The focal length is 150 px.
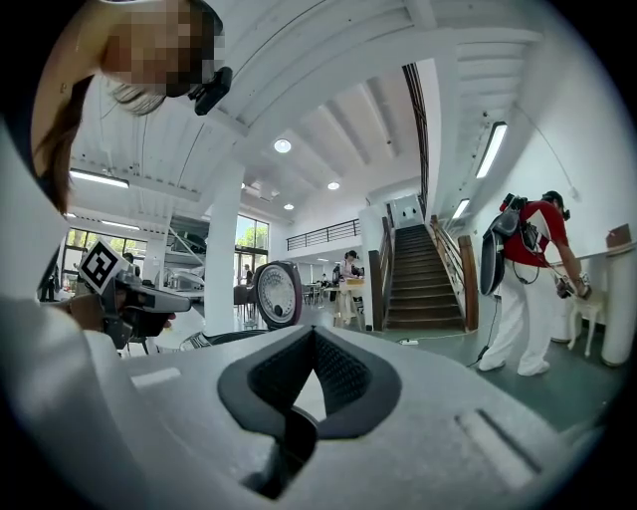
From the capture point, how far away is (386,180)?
5410 mm

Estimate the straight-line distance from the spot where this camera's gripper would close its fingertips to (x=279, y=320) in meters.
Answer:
0.519

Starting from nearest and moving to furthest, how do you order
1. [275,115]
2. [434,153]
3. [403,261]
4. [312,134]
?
[275,115] → [434,153] → [403,261] → [312,134]

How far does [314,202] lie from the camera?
734.3 centimetres

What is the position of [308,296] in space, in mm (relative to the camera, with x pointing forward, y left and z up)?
(5288, 245, -1629)

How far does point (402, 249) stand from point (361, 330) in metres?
2.813

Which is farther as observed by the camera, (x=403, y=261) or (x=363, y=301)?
(x=403, y=261)

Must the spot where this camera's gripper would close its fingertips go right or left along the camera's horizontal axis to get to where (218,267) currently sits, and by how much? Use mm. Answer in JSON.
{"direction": "left", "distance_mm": 961}

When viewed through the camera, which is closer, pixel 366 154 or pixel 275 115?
pixel 275 115

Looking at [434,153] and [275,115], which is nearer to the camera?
[275,115]

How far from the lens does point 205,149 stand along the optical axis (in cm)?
158.4

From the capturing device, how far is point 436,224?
3.162 metres

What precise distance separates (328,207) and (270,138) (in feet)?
18.750

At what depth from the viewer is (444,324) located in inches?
63.84

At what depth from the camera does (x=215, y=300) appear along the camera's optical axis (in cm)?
126.2

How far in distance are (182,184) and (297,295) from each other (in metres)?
3.288

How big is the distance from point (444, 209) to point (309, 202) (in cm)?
590.1

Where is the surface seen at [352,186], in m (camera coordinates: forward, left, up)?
(6.225, -1.681, 2.858)

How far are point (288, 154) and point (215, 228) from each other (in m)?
4.624

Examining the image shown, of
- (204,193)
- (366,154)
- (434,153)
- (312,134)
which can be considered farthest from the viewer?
(366,154)

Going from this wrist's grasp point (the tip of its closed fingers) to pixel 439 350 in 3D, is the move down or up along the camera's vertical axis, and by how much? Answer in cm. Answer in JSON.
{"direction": "down", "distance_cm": 101.4}

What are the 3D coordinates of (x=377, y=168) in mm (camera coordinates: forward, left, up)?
(5566, -2641, 3466)

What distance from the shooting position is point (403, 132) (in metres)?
3.949

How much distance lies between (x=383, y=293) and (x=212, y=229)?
2.599 m

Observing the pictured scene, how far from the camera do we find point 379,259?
2298mm

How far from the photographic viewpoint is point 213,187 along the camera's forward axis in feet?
6.968

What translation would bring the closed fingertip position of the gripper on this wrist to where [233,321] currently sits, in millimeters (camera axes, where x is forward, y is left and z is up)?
(1223, 816, -655)
